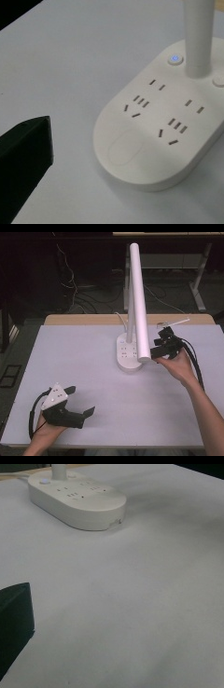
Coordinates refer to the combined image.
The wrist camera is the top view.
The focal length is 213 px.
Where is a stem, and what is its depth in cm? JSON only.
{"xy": [198, 34], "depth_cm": 16.3}
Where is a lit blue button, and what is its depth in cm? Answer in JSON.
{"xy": [175, 58], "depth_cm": 22.0}
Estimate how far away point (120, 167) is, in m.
0.176
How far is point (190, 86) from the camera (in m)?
0.201
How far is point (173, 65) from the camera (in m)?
0.220
